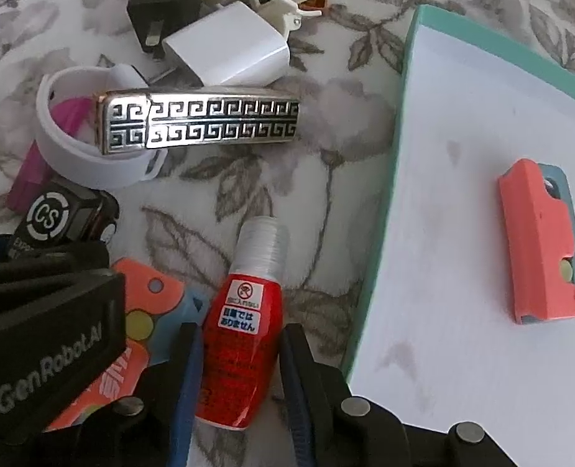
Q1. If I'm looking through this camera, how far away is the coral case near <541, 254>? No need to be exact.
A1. approximately 13 cm

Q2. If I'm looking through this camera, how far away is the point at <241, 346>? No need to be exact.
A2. approximately 12 cm

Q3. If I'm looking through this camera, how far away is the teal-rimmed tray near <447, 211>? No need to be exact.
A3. approximately 15 cm

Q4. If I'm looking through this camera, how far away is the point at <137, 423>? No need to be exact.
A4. approximately 7 cm

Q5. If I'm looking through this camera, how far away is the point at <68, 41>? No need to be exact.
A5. approximately 17 cm

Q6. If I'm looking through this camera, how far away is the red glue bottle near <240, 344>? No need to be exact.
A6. approximately 12 cm

